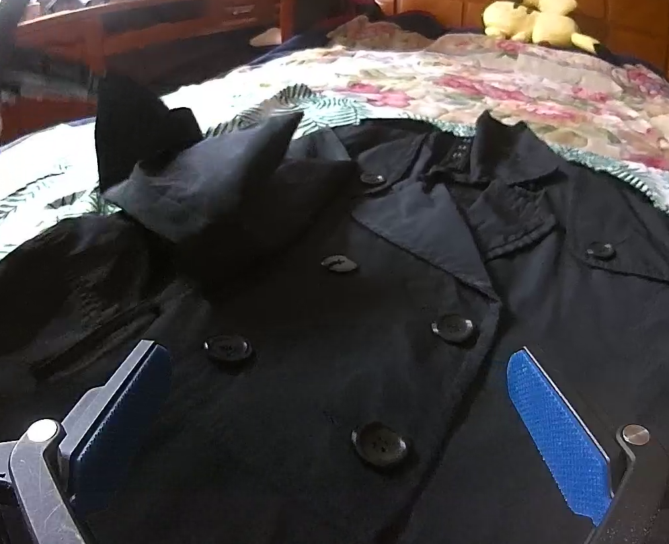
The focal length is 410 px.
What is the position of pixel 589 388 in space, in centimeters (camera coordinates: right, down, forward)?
(13.4, 6.6, 18.0)

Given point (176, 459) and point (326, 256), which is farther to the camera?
point (326, 256)

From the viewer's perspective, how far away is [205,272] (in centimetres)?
25.2

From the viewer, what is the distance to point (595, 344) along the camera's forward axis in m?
0.207

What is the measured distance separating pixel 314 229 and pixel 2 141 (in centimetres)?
107.7

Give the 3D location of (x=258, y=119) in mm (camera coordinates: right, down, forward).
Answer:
(-112, -219, 555)

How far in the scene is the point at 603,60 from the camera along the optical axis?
1.101 meters

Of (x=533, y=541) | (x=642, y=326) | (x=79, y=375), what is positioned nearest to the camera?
(x=533, y=541)

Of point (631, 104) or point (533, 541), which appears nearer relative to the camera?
point (533, 541)

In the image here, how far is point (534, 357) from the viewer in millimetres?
99

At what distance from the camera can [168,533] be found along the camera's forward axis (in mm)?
119

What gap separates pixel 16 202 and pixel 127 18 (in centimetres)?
111.5

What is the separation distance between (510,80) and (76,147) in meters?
1.047

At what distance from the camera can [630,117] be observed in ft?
2.305

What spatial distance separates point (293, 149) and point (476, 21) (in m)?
1.544

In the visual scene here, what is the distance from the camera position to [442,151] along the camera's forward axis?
0.433 meters

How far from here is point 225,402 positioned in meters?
0.178

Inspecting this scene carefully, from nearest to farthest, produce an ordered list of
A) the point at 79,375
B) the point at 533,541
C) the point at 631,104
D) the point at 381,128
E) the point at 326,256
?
the point at 533,541 → the point at 79,375 → the point at 326,256 → the point at 381,128 → the point at 631,104

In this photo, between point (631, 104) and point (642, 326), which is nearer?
point (642, 326)

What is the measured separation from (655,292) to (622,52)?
5.395 ft

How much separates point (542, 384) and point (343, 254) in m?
0.215

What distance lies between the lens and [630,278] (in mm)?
250

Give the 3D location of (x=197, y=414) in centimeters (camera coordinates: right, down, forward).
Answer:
(-6.2, 6.6, 17.0)
